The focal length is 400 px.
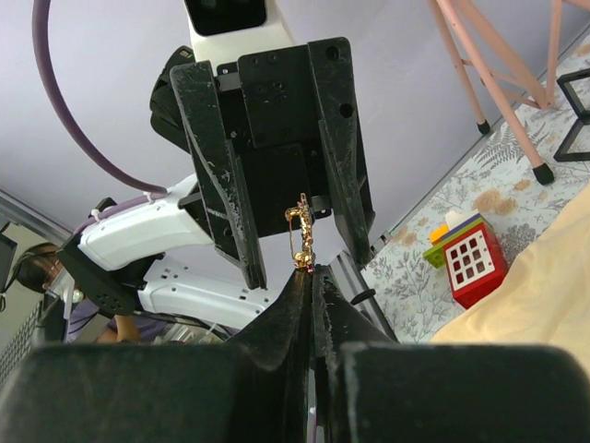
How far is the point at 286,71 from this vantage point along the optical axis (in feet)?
0.68

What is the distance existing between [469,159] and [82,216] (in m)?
0.70

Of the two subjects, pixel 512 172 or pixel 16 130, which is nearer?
pixel 512 172

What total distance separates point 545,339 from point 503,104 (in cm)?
28.9

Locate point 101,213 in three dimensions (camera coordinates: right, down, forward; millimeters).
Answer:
(-218, -9, 461)

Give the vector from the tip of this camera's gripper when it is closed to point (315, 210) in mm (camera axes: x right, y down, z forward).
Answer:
(6, -26, 87)

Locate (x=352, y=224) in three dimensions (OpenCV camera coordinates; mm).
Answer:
(24, 1, 165)

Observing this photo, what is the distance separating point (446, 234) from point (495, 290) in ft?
0.42

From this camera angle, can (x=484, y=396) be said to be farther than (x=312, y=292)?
No

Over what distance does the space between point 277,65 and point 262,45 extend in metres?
0.02

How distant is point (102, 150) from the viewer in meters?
0.71

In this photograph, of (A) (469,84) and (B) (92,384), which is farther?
(A) (469,84)

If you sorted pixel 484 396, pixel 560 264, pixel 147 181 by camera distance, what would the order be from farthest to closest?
pixel 147 181 > pixel 560 264 > pixel 484 396

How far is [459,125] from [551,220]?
33.5cm

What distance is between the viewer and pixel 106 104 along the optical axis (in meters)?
0.68

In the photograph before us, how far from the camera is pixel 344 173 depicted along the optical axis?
0.18 meters

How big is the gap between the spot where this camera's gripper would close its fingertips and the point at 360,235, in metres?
0.03

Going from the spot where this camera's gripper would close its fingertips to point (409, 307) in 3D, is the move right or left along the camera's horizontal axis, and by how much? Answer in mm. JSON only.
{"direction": "right", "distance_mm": 159}

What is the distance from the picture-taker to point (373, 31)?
0.67 meters

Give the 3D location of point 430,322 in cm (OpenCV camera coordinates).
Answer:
(17.9, 13.3, 51.6)

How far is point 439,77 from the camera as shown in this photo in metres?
0.71

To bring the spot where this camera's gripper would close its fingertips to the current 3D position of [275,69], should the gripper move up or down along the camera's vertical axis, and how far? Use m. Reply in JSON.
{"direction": "up", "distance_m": 0.099}

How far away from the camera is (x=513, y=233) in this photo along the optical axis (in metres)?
0.49

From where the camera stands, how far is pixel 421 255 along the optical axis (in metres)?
0.62

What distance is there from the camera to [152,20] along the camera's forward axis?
0.63 metres

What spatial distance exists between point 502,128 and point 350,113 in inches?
21.91

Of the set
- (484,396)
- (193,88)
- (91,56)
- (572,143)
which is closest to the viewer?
(484,396)
